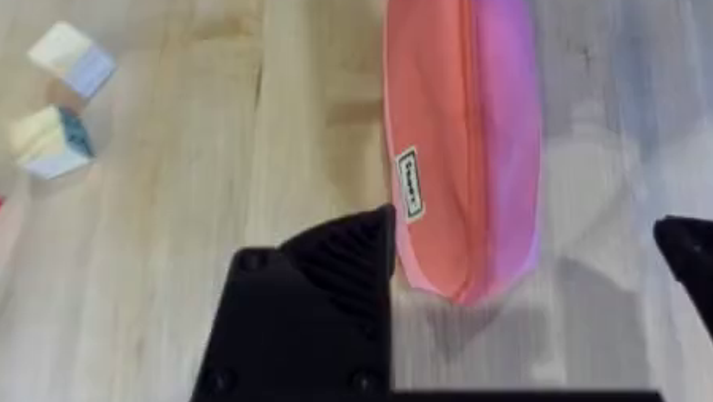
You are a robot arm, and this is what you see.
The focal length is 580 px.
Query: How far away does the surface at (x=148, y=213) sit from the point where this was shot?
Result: 36.1 cm.
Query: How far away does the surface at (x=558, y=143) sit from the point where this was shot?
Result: 34.8 cm.
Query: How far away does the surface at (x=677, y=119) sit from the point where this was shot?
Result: 34.5 cm.
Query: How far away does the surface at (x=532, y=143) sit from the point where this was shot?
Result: 27.2 cm.
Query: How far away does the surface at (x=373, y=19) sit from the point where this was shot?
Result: 38.2 cm.
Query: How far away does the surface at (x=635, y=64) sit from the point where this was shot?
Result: 35.7 cm.
